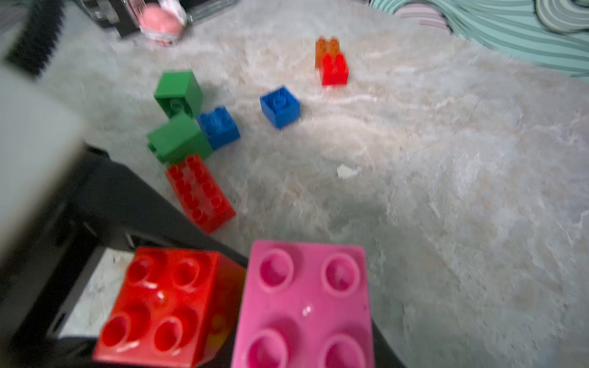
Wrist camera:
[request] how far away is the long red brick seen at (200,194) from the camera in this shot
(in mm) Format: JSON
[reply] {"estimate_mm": 178}
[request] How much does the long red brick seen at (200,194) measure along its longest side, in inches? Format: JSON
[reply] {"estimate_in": 2.8}
